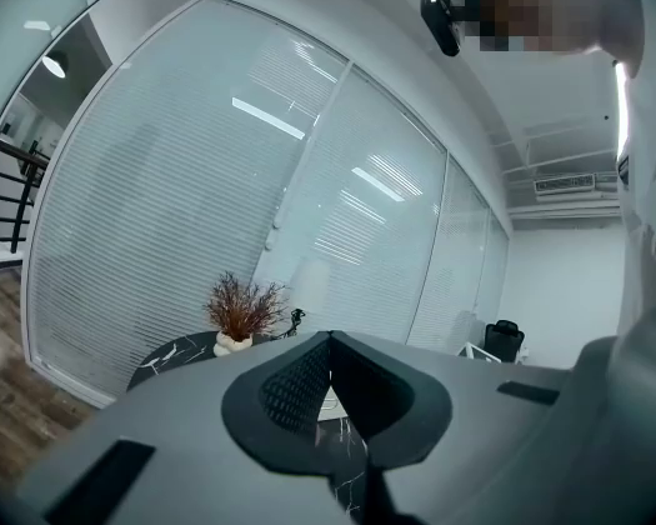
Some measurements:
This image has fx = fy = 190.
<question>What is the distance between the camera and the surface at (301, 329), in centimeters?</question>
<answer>Its depth is about 87.9 cm.</answer>
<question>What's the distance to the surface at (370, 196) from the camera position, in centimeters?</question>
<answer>The depth is 98.0 cm.</answer>
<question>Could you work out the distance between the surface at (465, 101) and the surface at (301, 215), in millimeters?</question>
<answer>About 2594 mm apart.</answer>
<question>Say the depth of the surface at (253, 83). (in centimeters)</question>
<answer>About 61.8 cm.</answer>
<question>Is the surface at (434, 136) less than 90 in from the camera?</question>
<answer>Yes</answer>
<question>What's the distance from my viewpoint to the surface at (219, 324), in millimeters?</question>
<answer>Estimated at 462 mm.</answer>
